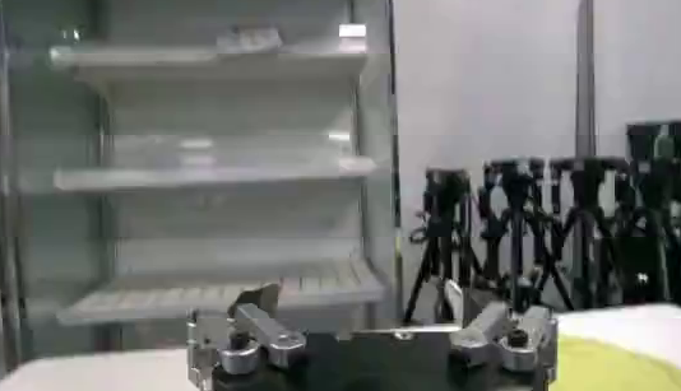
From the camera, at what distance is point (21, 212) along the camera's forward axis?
1033mm

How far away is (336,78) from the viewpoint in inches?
59.62

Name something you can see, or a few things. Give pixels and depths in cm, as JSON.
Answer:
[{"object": "shirt", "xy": [626, 385], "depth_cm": 55.7}]

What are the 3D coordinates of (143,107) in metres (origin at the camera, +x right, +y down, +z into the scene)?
(-0.712, -0.318, 1.509)

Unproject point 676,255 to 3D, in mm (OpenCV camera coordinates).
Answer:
(1166, 208, 1451)

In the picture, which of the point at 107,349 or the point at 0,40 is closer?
the point at 0,40

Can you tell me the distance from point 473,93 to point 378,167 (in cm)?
88.1

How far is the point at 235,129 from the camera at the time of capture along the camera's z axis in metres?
1.56

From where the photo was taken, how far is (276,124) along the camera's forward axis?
157.4 cm

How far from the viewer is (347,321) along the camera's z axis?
5.102ft

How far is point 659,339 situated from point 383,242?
695 millimetres

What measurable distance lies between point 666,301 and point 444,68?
119.8cm

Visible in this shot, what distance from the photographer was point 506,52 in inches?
73.85

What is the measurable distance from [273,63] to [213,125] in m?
0.40

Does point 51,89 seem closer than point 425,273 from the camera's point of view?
Yes

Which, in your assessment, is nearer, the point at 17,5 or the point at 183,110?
the point at 17,5

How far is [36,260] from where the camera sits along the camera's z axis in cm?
108.0

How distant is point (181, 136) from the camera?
153.1cm
